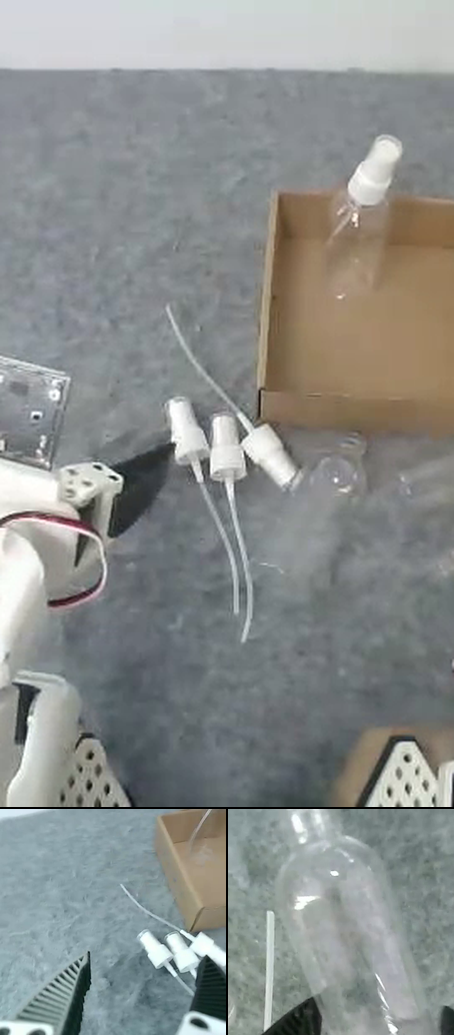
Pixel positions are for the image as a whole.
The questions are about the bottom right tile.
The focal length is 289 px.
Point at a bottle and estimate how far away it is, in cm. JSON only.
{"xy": [351, 955], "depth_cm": 12.4}
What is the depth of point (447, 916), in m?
0.134
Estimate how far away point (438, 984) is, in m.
0.143
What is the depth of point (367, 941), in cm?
12.3
